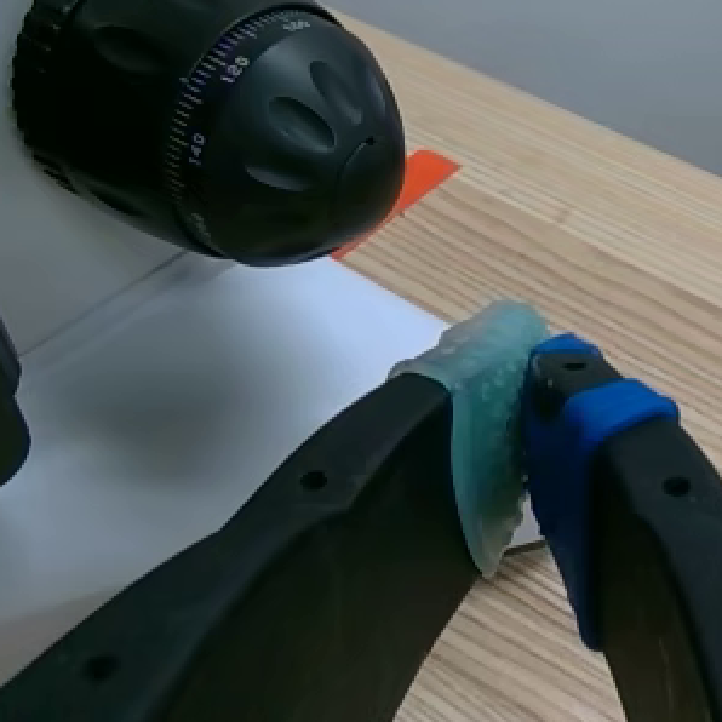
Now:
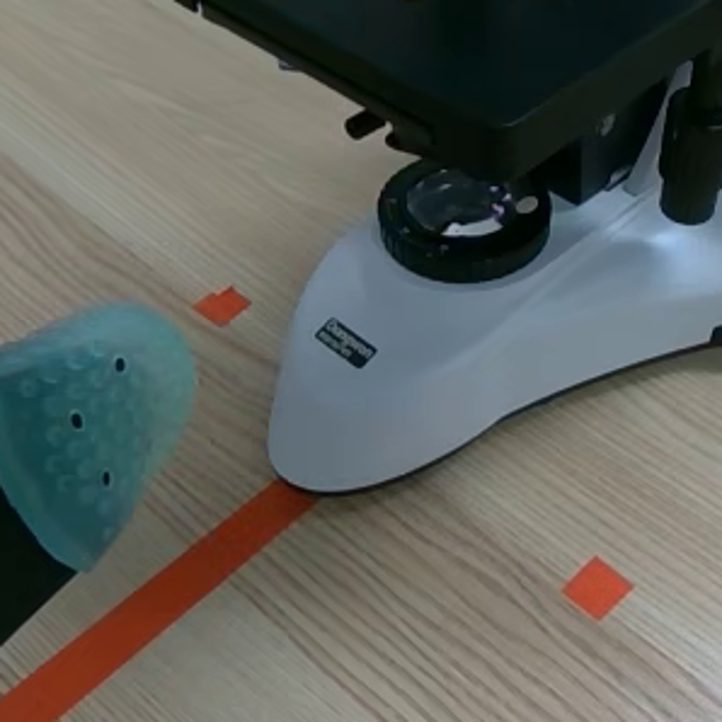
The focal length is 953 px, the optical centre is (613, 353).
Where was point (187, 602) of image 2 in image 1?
out of view
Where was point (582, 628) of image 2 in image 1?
out of view
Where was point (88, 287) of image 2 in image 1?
out of view
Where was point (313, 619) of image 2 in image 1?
out of view
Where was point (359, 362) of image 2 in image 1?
out of view
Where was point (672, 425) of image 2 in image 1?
out of view
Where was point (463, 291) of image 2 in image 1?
out of view
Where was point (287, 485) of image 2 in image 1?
out of view
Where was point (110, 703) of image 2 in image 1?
out of view
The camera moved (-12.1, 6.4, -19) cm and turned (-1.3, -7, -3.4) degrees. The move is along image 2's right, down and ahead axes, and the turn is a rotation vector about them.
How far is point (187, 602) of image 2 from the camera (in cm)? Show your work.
Same point in image 1: out of view, so can't triangulate
Depth: about 33.4 cm
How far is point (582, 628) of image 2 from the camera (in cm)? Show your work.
Same point in image 1: out of view, so can't triangulate
Depth: about 34.2 cm
